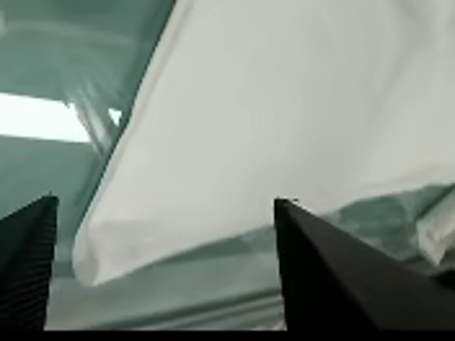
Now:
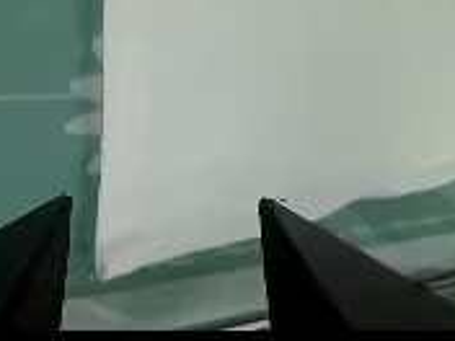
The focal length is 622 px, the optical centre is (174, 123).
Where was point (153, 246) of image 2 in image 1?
[153, 216]
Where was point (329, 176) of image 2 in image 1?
[312, 163]
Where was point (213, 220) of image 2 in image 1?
[213, 194]
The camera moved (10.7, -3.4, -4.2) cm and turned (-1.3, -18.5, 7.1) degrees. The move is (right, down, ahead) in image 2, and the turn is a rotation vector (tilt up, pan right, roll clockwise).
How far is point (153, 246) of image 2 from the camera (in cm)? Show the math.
Same point in image 1: (153, 216)
Lens distortion: small
Without the rotation = (153, 216) rotated by (1.3, 18.5, -7.1) degrees = (370, 195)
Shift in x = 370 - 153 = 217 px
Pixels from centre = 370 - 174 = 196 px
Depth = (focal length * move right - pixels from centre * move ahead) / shift = (622 * 10.7 - 196 * (-4.2)) / 217 = (6655.4 - (-823.2)) / 217 = 7478.6 / 217 = 34.5 cm
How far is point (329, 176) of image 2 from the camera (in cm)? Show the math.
Same point in image 1: (312, 163)
Lens distortion: small
Without the rotation = (312, 163) rotated by (1.3, 18.5, -7.1) degrees = (551, 120)
Shift in x = 551 - 329 = 222 px
Pixels from centre = 551 - 174 = 377 px
Depth = (focal length * move right - pixels from centre * move ahead) / shift = (622 * 10.7 - 377 * (-4.2)) / 222 = (6655.4 - (-1583.4)) / 222 = 8238.8 / 222 = 37.1 cm
